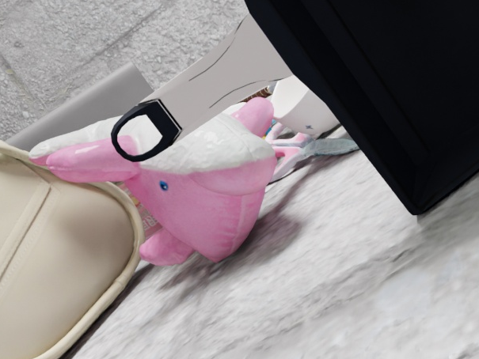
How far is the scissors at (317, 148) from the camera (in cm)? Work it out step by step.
Edge pixels: (270, 180), (358, 147)
True size across the line of sight ~ 8.4 cm
Size in pixels = sqrt((358 - 270)**2 + (180 - 147)**2) = 94 px
Focal length ~ 730 px
Depth = focal length * true size / size in pixels = 730 * 8.4 / 94 = 65.2 cm
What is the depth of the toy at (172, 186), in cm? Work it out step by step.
Edge pixels: (28, 152), (272, 118)
True size across the line of sight ~ 19.7 cm
Size in pixels = sqrt((272 - 28)**2 + (152 - 118)**2) = 246 px
Depth = focal length * true size / size in pixels = 730 * 19.7 / 246 = 58.5 cm
